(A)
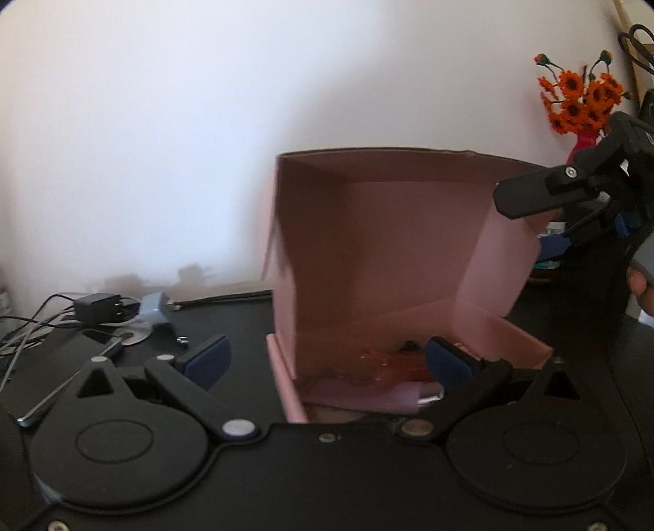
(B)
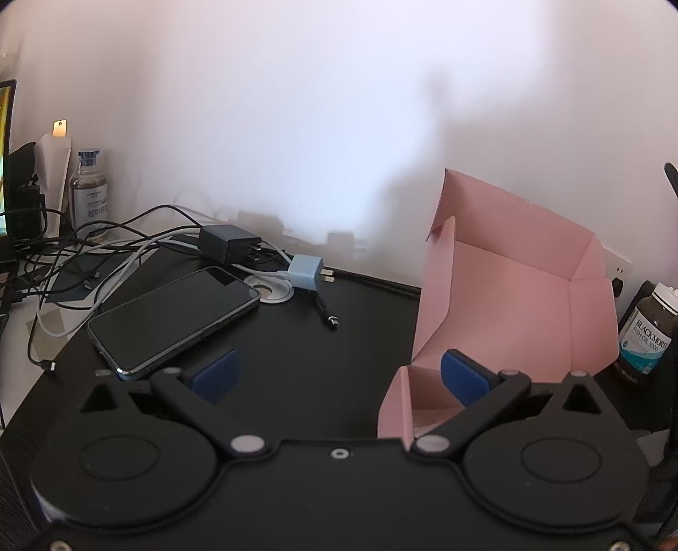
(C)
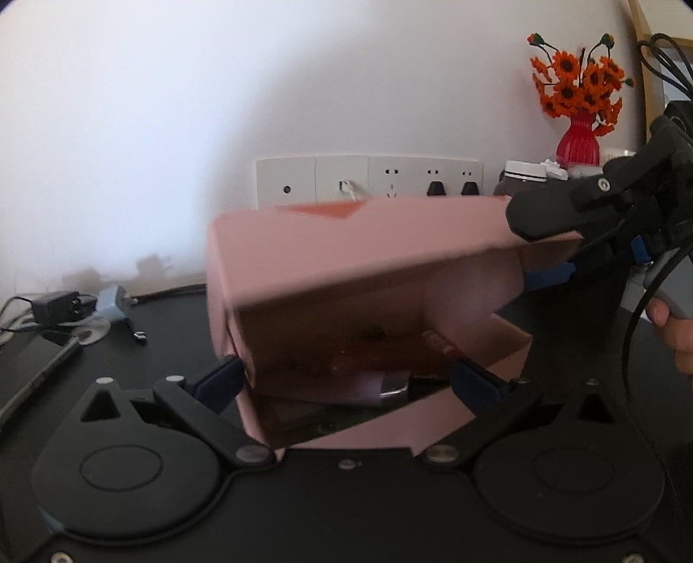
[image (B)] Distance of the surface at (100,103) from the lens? 33.1 centimeters.
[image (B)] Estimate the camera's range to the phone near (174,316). 25.4 centimeters.
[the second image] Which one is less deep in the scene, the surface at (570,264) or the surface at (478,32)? The surface at (570,264).
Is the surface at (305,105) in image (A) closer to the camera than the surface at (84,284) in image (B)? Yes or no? No.
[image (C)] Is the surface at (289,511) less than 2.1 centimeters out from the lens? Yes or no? No.
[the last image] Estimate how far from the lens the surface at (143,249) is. 38.2 centimeters.
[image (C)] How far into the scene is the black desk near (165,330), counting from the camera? 30.4 centimeters.
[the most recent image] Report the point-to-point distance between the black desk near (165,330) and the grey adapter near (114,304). 6.8 centimeters.
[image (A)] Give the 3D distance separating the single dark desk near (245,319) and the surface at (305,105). 31.7 centimeters.
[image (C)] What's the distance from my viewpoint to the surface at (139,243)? 37.7 centimeters.
